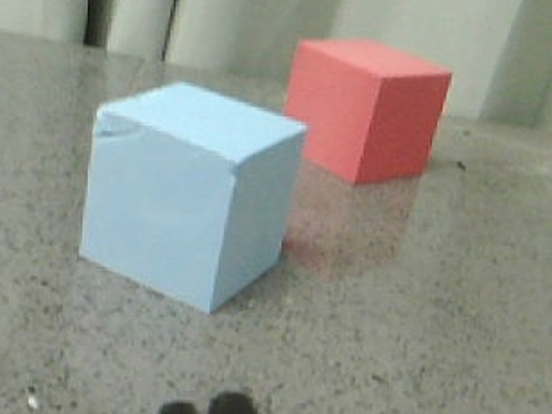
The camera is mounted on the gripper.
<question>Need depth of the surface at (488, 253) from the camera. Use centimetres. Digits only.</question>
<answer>42</answer>
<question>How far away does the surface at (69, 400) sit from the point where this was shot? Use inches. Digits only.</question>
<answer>10</answer>
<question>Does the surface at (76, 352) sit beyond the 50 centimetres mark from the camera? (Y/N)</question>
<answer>N</answer>
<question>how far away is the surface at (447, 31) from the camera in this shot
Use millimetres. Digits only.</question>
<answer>633</answer>
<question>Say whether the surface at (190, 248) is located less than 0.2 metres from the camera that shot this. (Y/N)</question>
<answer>N</answer>
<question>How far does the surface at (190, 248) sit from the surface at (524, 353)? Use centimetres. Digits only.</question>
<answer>13</answer>
